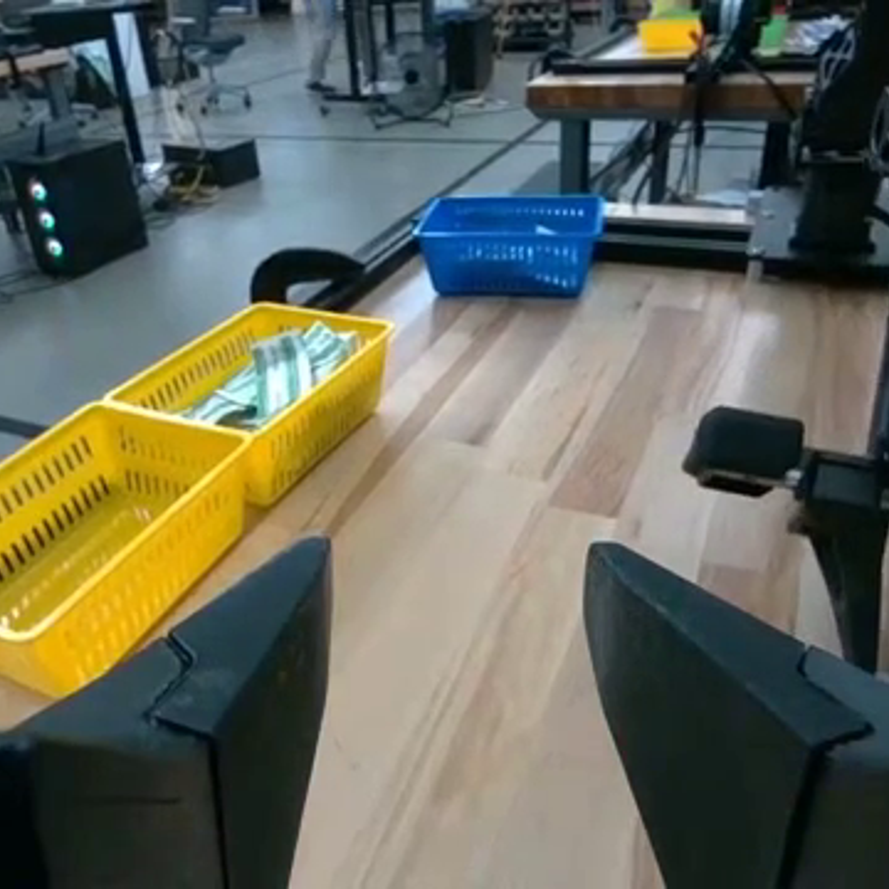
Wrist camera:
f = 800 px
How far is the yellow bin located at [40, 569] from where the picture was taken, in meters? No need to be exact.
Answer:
around 0.42 meters
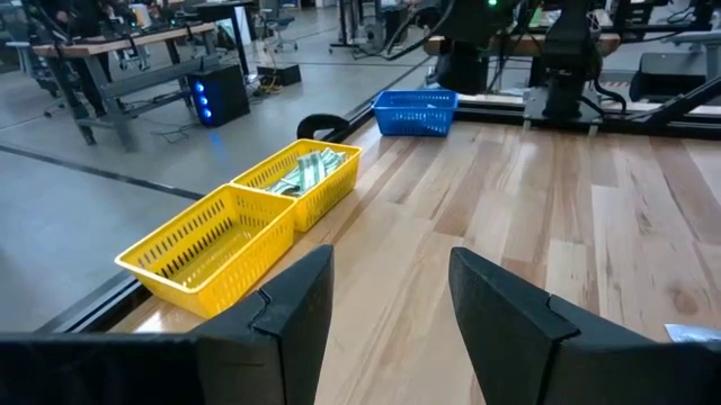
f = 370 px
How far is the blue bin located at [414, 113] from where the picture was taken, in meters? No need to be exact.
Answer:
around 0.66 meters
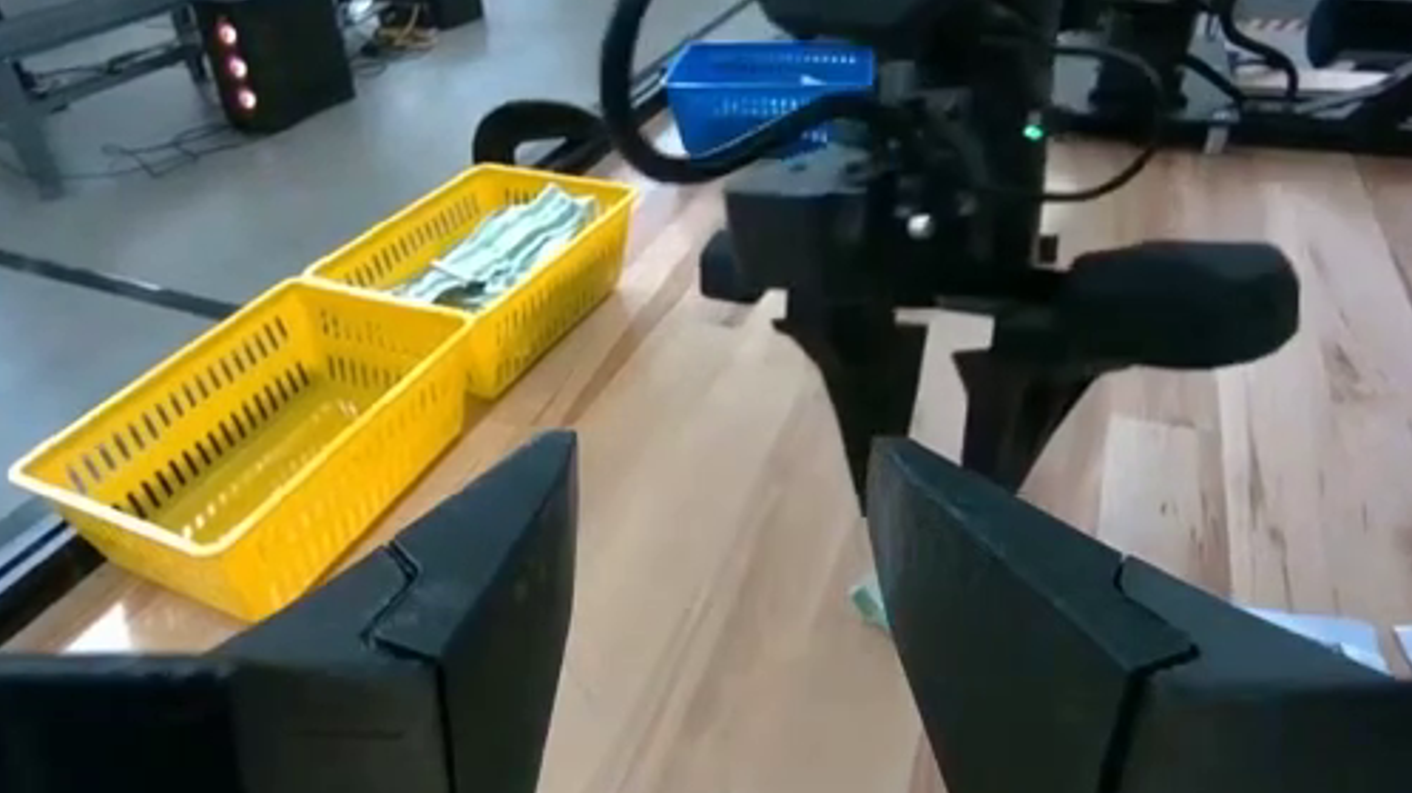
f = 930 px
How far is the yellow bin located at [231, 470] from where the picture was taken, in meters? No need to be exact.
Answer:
around 0.42 meters
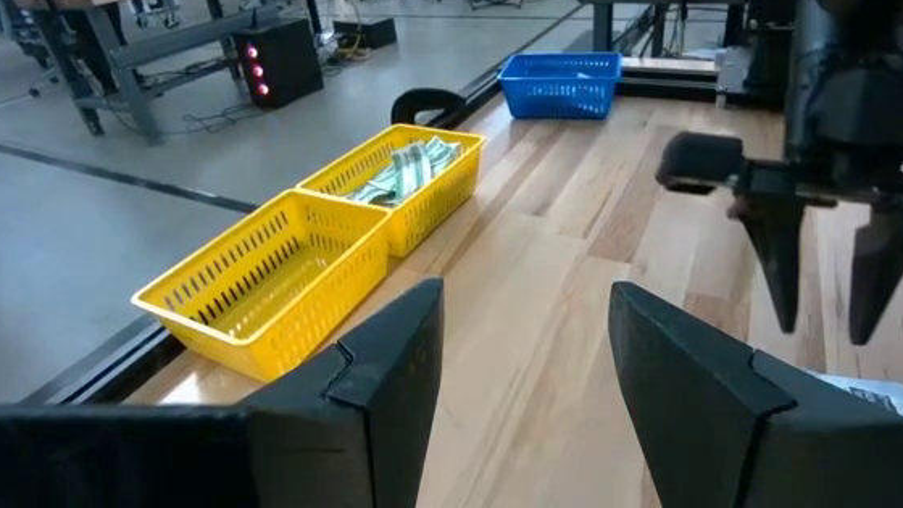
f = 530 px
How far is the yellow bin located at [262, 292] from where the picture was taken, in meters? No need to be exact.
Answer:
around 0.42 meters
